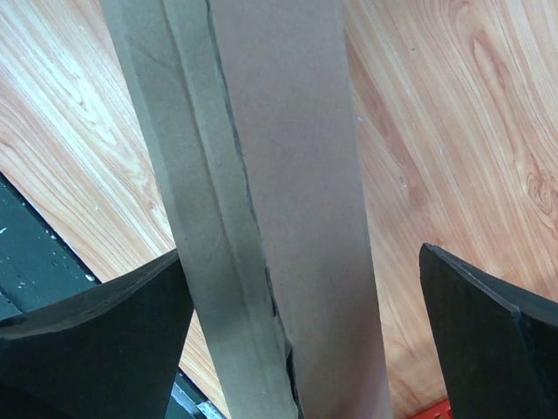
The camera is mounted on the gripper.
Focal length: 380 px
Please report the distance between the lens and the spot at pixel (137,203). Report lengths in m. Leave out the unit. 0.304
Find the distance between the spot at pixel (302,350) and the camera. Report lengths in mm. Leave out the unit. 114
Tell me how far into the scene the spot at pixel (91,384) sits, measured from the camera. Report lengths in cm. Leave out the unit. 7.8
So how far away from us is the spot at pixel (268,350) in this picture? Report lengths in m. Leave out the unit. 0.112
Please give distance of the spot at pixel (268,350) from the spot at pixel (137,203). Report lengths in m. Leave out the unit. 0.225
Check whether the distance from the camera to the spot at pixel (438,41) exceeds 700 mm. no
